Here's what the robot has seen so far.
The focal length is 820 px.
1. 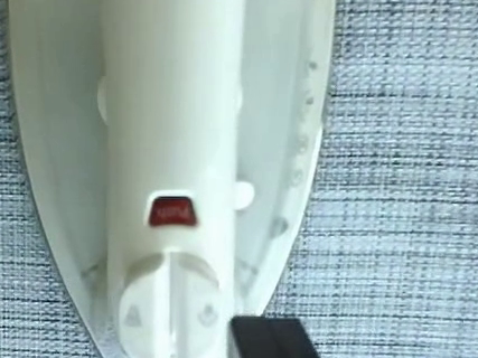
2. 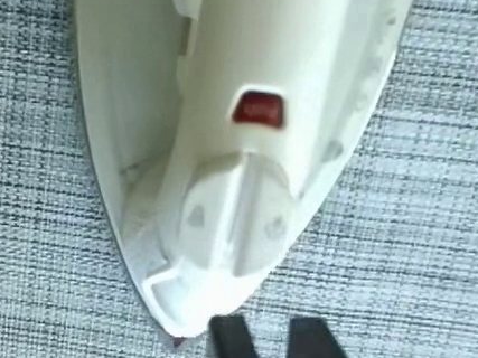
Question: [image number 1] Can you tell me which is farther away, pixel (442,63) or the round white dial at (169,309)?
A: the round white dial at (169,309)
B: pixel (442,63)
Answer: B: pixel (442,63)

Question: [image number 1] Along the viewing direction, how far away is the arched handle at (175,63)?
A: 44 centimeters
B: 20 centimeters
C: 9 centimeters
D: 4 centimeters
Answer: B: 20 centimeters

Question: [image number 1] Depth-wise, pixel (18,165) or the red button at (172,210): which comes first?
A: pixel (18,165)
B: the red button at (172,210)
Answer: B: the red button at (172,210)

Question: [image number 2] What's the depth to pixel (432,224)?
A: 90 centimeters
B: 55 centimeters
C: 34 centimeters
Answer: C: 34 centimeters

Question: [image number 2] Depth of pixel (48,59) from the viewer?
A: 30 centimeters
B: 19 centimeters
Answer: A: 30 centimeters

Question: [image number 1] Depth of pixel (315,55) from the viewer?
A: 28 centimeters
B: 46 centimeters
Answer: A: 28 centimeters

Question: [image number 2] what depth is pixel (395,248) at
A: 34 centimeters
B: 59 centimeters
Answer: A: 34 centimeters

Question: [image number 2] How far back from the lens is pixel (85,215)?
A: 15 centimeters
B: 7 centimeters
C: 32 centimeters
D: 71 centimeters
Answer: C: 32 centimeters

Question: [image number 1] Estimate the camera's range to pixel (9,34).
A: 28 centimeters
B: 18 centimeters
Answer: A: 28 centimeters

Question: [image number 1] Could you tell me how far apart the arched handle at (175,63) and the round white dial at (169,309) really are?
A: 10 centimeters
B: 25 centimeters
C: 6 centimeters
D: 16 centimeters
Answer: C: 6 centimeters

